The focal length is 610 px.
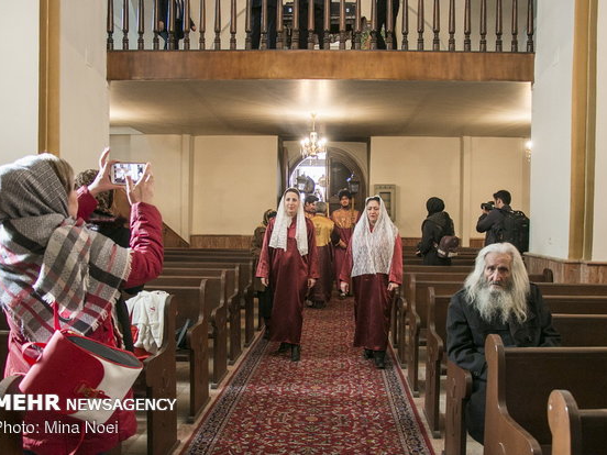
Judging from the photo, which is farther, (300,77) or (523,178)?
(523,178)

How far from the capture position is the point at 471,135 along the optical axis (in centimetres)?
1255

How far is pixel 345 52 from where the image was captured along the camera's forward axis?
729 centimetres

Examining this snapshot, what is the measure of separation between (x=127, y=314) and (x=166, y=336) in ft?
3.76

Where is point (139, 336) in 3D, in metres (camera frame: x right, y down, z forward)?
(-0.96, 0.64, 3.54)

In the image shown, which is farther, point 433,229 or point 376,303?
point 433,229

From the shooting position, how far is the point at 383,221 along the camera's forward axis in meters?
5.37

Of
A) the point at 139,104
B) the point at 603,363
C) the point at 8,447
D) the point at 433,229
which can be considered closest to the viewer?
the point at 8,447

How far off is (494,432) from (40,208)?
5.84 ft

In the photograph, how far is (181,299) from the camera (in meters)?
4.39

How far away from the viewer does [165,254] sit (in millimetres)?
8212

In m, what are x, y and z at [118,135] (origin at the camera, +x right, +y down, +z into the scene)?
(-4.04, -2.00, 13.26)

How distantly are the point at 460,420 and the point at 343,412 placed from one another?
1.21 metres

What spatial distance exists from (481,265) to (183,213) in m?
10.4

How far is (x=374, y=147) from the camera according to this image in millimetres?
13013

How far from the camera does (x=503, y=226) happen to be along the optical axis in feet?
22.1

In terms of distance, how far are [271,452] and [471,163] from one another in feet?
33.9

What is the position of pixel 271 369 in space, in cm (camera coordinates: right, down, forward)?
(-28, 121, 514)

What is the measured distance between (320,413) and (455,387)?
3.98 ft

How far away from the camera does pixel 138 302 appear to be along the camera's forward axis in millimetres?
3640

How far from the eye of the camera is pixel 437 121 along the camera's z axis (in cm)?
1081

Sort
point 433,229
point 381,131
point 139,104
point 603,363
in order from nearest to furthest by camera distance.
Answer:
point 603,363 < point 433,229 < point 139,104 < point 381,131

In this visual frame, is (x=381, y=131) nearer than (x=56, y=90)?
No
